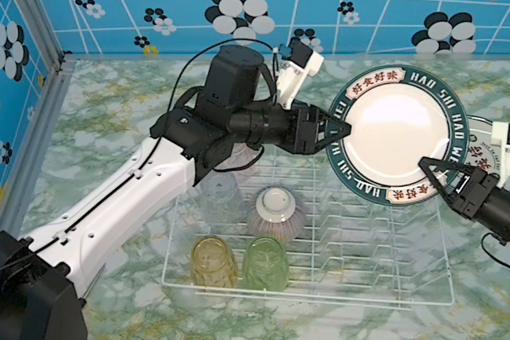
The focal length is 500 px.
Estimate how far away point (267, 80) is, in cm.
61.7
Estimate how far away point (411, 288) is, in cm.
87.2
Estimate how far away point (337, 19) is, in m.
1.195
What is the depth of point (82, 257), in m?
0.449
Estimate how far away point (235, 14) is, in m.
1.179
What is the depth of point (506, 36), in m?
1.207
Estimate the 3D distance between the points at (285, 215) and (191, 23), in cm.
53.5
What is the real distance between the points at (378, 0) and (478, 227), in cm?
53.0
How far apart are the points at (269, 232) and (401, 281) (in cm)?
24.3
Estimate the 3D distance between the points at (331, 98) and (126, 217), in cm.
33.8
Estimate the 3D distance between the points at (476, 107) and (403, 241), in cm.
38.5
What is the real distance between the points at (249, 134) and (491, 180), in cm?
31.2
